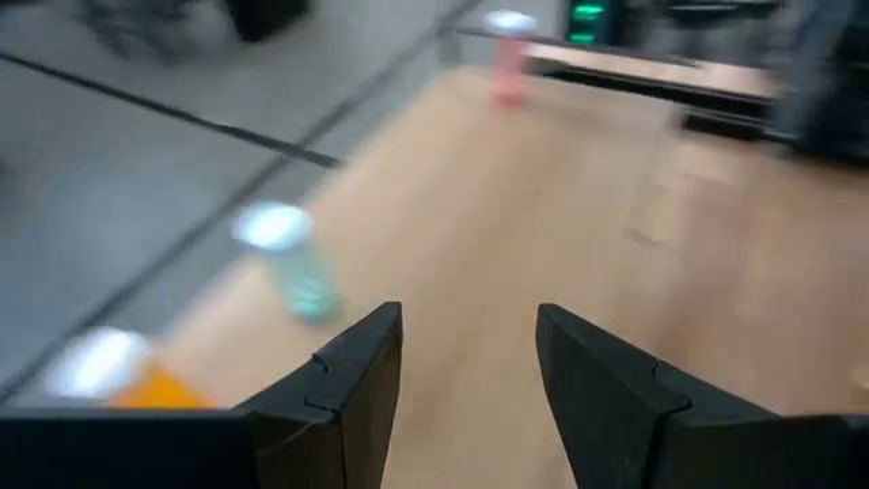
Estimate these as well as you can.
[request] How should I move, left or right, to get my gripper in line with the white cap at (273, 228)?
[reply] Left
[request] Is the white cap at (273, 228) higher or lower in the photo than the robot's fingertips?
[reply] Higher
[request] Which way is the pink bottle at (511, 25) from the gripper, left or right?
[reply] Right
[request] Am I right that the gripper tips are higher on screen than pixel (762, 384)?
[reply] Yes
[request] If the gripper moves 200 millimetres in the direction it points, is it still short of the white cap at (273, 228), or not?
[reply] No
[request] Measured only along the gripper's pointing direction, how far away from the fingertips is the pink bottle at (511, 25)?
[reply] 25.1 centimetres
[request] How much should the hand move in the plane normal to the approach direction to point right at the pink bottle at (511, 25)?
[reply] Right: 4.1 centimetres / up: 9.8 centimetres
